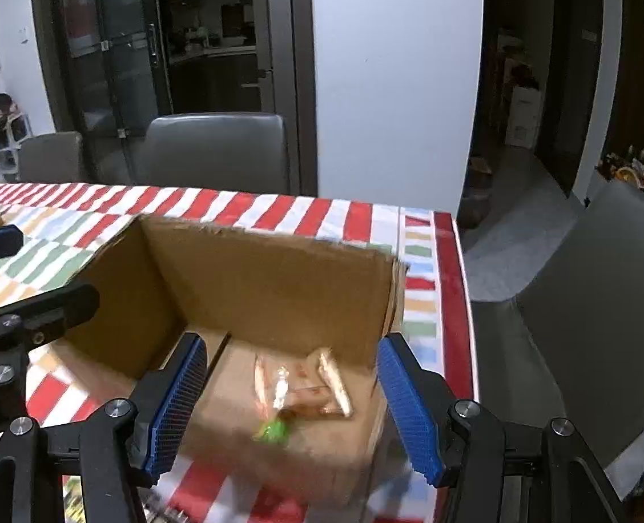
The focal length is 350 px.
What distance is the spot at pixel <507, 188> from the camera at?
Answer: Maybe 87.4in.
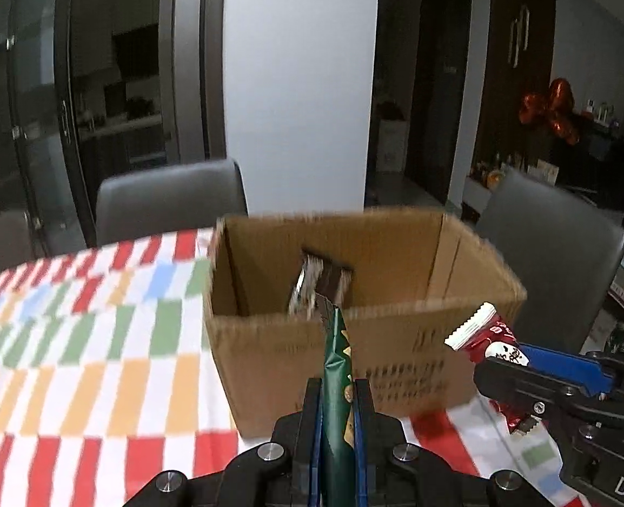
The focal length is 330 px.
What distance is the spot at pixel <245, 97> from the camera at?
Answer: Maybe 46.9in.
